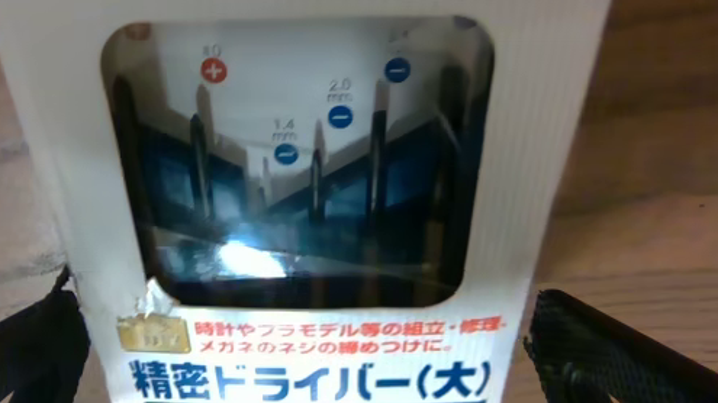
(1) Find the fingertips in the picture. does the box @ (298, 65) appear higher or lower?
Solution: higher
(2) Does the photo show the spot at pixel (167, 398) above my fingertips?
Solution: no
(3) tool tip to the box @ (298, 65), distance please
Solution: approx 53 mm
